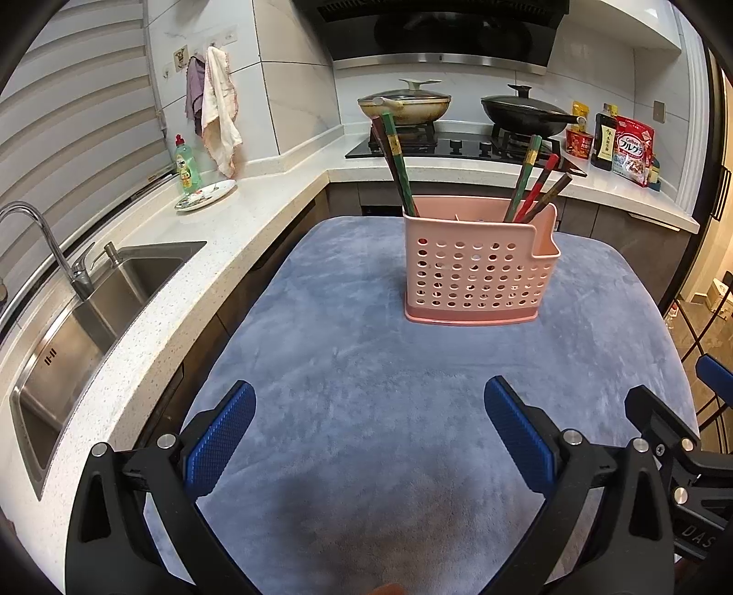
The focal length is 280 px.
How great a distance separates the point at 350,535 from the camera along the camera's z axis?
0.576 feet

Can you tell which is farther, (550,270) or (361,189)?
(361,189)

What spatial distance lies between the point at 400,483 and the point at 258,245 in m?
0.423

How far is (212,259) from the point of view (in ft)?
1.357

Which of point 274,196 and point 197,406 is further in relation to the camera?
point 274,196

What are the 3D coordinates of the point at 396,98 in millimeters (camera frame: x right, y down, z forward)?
(87, -601, 695)

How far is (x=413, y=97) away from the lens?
2.209 ft

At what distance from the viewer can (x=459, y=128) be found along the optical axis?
39.20 inches

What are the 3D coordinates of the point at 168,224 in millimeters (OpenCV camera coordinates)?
(-537, -196, 604)

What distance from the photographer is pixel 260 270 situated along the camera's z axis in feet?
1.601

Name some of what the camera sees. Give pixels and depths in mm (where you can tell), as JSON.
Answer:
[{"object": "plate", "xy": [206, 195], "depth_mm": 689}, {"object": "steel sink", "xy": [92, 311]}, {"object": "pink perforated utensil holder", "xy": [479, 266], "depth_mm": 279}, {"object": "dish-soap bottle", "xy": [187, 163], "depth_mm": 715}, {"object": "blue-grey cloth", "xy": [367, 357], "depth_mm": 317}]

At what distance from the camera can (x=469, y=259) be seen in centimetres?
27.6

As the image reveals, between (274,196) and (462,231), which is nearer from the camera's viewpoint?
(462,231)

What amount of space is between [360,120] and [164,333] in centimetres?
118.4

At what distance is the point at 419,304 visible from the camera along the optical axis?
33.5 centimetres

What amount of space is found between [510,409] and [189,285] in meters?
0.430

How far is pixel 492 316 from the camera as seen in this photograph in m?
0.329

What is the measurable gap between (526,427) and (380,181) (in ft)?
2.370
